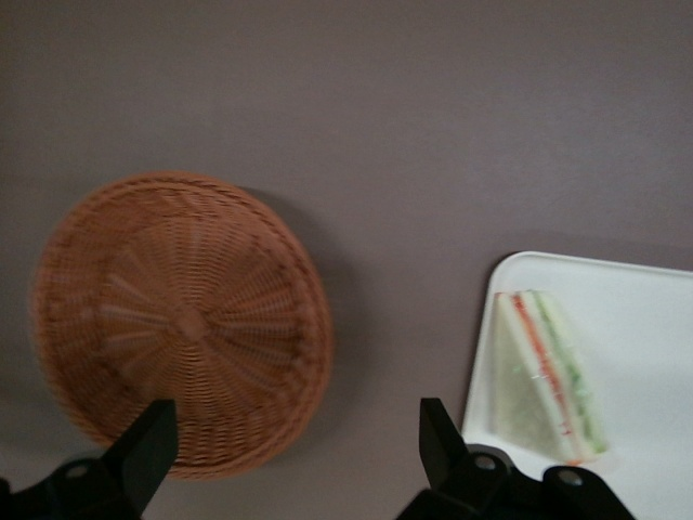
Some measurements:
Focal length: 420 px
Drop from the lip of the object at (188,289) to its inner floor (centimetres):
4 cm
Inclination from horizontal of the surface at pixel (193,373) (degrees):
3°
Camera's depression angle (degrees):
79°
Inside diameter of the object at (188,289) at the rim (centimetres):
27 cm
